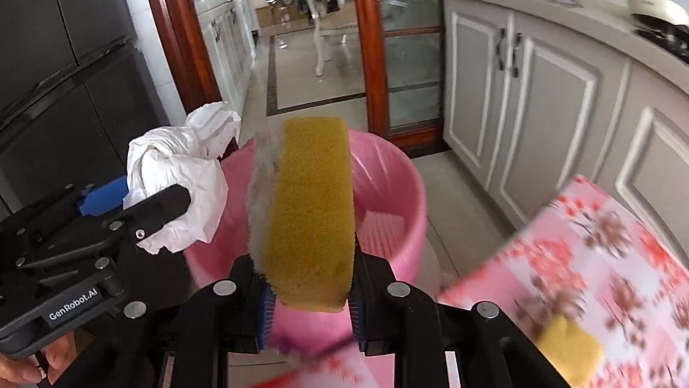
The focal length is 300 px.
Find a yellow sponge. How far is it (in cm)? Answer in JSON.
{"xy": [308, 247], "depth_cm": 7.7}
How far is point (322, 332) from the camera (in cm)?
20.4
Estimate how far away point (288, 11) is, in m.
4.829
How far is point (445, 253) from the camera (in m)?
0.899
